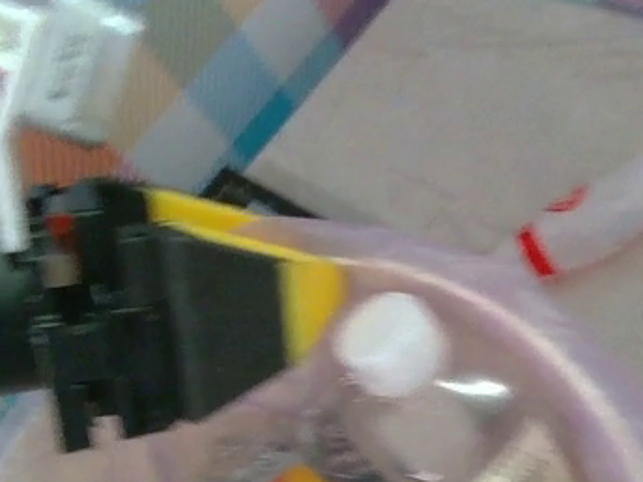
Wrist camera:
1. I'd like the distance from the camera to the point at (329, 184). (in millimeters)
707 millimeters
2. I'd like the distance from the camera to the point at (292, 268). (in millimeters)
233 millimeters
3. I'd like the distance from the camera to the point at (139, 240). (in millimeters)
221 millimeters
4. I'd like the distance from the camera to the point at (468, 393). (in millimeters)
234 millimeters
